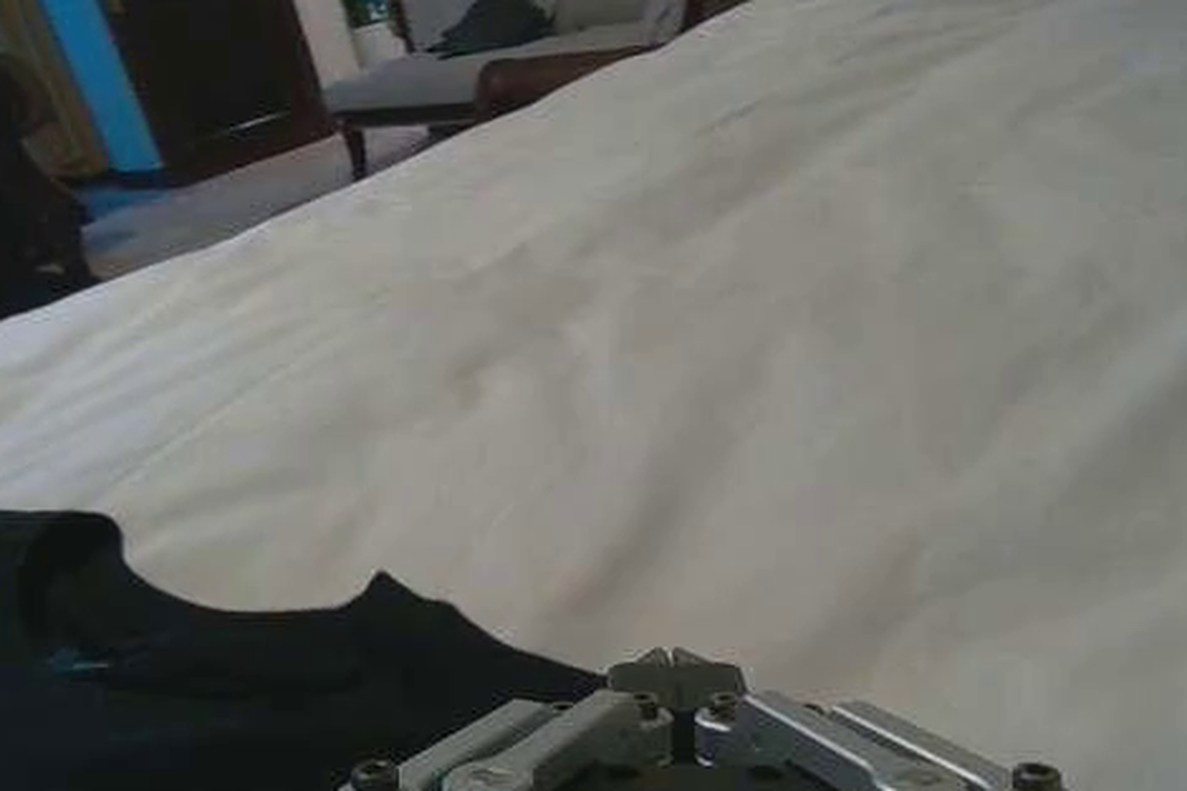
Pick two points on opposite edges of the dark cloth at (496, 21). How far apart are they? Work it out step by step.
Physical size ≈ 38.0 cm
Opposite edges: (444, 32), (544, 13)
Apparent size = sqrt((544 - 444)^2 + (32 - 13)^2) = 102 px
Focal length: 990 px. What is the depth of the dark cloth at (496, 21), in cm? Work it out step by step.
Depth = focal length * physical size / apparent size = 990 * 38.0 / 102 = 368.8 cm
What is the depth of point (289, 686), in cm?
29.0
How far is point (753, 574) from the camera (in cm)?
29.7
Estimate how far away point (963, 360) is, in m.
0.370
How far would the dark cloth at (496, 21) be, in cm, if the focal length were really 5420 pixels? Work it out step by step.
Depth = focal length * physical size / apparent size = 5420 * 38.0 / 102 = 2019.2 cm
